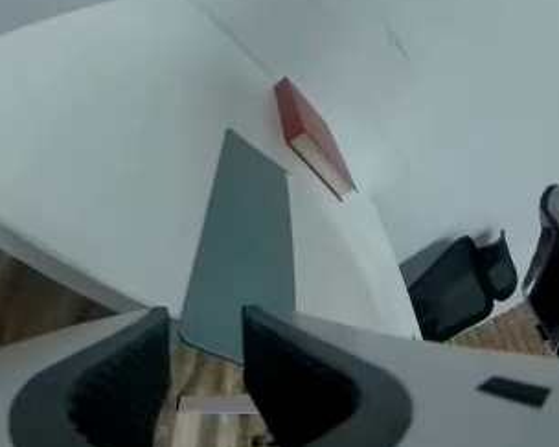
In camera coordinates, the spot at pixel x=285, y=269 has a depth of 23 cm.
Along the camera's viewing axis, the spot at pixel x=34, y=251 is 8 cm out.
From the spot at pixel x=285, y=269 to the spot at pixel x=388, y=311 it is 30 cm.
